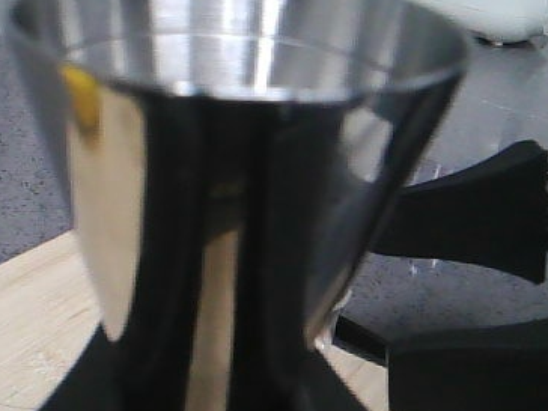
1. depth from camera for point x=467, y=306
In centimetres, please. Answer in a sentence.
It's 41.9 centimetres away.
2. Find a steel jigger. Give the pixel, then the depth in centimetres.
x=232, y=151, 5.8 centimetres
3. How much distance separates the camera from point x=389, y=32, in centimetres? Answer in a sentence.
I'd estimate 10.3 centimetres.
